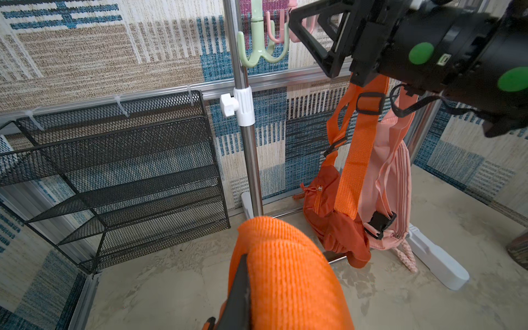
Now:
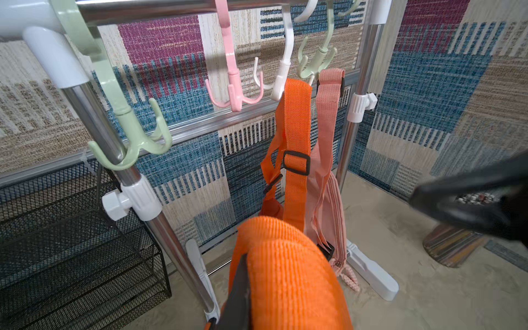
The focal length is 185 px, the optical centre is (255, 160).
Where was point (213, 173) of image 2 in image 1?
[275, 134]
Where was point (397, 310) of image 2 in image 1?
[464, 301]
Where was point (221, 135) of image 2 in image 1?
[288, 97]
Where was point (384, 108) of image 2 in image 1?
hidden
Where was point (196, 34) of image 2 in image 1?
out of view
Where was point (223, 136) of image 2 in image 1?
[290, 98]
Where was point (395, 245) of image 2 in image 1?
[467, 241]
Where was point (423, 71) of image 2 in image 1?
out of view
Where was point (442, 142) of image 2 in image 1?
out of view
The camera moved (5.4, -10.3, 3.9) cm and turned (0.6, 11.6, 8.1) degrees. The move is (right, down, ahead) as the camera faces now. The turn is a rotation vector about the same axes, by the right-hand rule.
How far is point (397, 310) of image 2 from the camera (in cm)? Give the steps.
Same point in image 1: (464, 301)
Lens distortion: small, but non-square pixels can throw off triangulation
Depth by eye ≈ 42.7 cm
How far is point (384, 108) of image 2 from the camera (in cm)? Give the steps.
Same point in image 1: hidden, so can't triangulate
Depth by eye ≈ 66.4 cm
